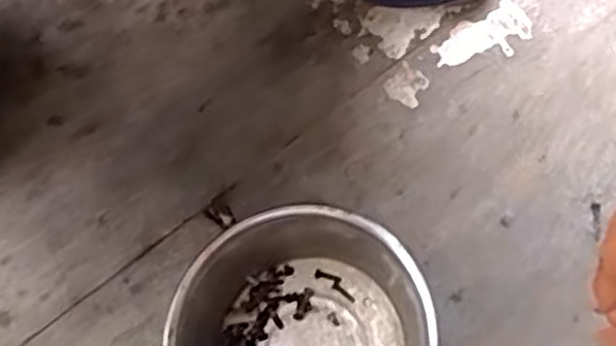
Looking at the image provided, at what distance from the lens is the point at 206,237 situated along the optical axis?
0.584m

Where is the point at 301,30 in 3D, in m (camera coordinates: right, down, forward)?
(-0.005, -0.122, 0.624)

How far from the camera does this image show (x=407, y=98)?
0.607 metres

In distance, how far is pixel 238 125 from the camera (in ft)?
1.980

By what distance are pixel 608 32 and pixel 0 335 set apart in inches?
21.10

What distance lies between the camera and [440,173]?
588mm

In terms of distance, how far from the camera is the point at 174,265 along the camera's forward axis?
1.903ft

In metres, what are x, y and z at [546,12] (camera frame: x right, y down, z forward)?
(0.208, -0.140, 0.622)

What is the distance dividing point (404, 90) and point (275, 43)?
0.378ft

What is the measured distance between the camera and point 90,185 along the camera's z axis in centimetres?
60.5

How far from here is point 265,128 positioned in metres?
0.602

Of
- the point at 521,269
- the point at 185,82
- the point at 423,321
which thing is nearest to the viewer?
the point at 423,321

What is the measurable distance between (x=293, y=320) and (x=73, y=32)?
30.9 centimetres

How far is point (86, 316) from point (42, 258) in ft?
0.189

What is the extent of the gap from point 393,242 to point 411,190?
0.124 metres

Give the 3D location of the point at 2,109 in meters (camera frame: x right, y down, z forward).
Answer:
(-0.246, -0.053, 0.629)

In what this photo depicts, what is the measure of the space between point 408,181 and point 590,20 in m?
0.218

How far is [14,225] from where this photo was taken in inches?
23.61

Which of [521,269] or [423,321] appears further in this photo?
[521,269]

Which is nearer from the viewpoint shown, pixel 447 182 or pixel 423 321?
pixel 423 321

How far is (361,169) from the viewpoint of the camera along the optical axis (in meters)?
0.594

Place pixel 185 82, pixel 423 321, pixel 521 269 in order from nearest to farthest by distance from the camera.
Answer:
1. pixel 423 321
2. pixel 521 269
3. pixel 185 82
